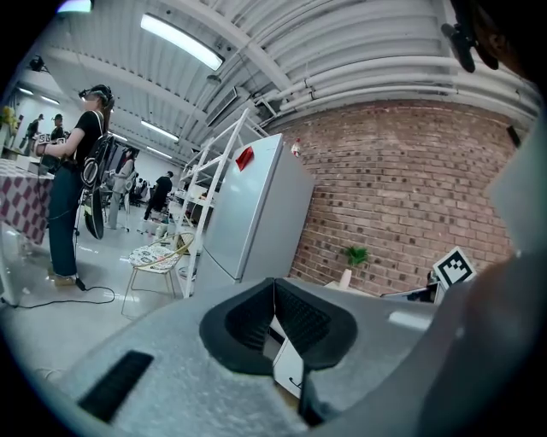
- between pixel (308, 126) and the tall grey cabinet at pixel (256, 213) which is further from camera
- Pixel (308, 126).
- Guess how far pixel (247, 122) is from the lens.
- 43.6 inches.
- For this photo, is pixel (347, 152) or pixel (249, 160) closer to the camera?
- Pixel (249, 160).
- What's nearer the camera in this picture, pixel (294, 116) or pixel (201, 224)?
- Pixel (201, 224).
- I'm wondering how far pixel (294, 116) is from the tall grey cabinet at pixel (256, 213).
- 71.4 inches.
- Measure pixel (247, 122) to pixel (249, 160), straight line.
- 25.7 inches.
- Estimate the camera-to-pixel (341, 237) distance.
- 35.1 inches.
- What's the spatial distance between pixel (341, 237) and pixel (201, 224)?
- 42.8 inches.
